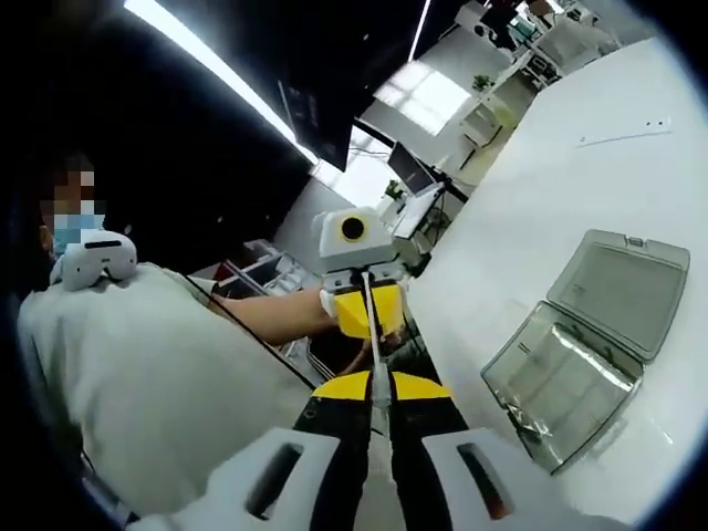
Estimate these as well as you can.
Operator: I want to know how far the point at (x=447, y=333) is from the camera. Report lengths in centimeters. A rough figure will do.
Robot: 44 cm
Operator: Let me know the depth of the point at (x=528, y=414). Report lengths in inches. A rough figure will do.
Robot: 7 in
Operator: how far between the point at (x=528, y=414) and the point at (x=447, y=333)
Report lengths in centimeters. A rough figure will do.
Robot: 26 cm
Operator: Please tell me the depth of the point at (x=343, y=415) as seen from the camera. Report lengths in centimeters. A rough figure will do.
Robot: 7 cm
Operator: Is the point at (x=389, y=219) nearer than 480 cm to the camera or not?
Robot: Yes
